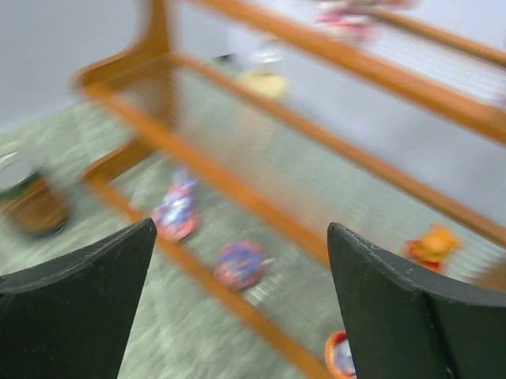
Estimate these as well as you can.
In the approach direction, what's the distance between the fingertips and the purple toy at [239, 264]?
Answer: approx. 76 millimeters
